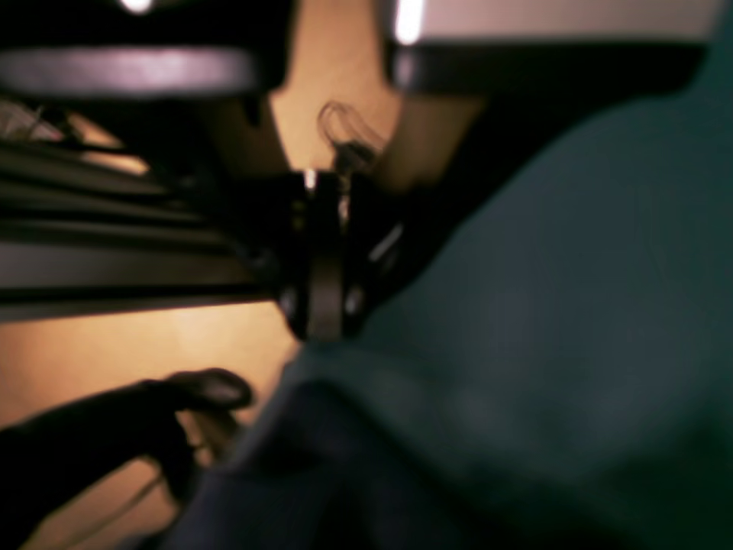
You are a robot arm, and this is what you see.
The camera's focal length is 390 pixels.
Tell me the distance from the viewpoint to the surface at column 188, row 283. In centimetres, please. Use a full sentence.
The surface at column 188, row 283 is at a depth of 22.8 centimetres.
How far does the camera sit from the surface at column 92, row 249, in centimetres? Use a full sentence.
The camera sees the surface at column 92, row 249 at a depth of 17.3 centimetres.
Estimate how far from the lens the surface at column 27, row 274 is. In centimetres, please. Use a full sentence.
The surface at column 27, row 274 is at a depth of 15.8 centimetres.
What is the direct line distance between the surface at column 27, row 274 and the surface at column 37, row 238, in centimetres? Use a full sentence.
The direct distance between the surface at column 27, row 274 and the surface at column 37, row 238 works out to 1.7 centimetres.
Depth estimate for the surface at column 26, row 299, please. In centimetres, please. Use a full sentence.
The range from the camera to the surface at column 26, row 299 is 16.5 centimetres.
